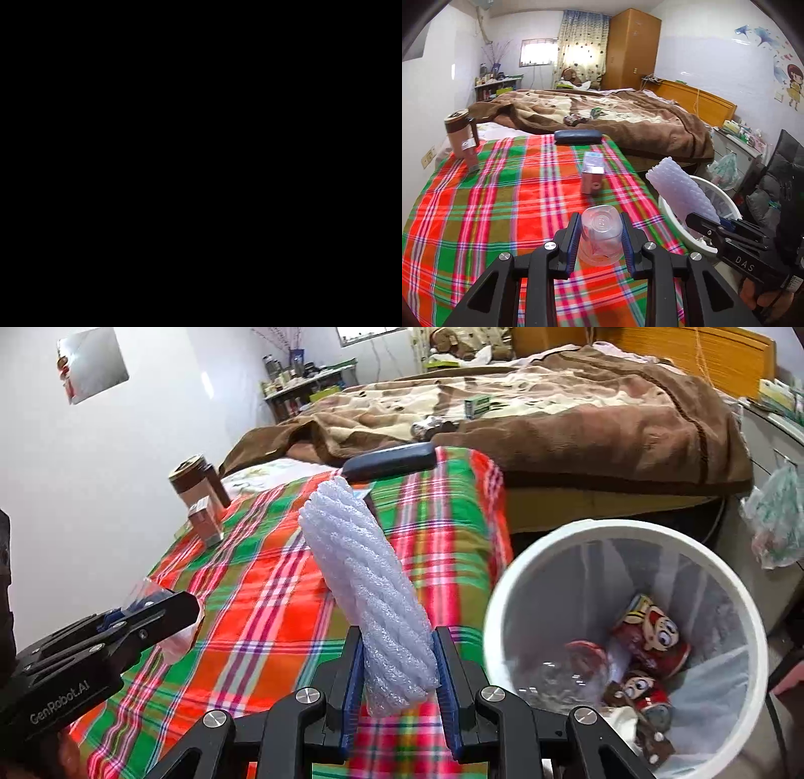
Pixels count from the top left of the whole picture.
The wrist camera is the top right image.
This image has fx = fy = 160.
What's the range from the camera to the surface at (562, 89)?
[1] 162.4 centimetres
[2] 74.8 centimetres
1
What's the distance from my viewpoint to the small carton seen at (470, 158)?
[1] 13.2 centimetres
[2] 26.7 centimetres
2
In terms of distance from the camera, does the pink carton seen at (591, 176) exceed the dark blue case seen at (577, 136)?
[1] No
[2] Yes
1
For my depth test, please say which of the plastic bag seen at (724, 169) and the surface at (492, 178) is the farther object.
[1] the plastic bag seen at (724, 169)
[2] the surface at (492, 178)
1
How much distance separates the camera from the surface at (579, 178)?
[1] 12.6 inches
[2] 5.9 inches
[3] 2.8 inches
1
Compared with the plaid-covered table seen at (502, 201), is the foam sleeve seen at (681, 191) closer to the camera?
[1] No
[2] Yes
2
